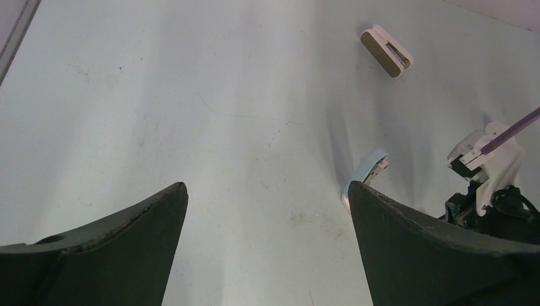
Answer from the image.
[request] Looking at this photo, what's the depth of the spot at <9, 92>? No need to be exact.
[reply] It's roughly 33 cm from the lens.
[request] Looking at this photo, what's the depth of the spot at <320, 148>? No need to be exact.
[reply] It's roughly 42 cm from the lens.
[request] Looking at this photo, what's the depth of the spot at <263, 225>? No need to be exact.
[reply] It's roughly 37 cm from the lens.
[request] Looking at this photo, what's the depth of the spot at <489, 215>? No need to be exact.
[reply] It's roughly 28 cm from the lens.
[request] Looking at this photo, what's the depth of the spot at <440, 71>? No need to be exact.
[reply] It's roughly 56 cm from the lens.
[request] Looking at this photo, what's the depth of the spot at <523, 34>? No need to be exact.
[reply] It's roughly 68 cm from the lens.
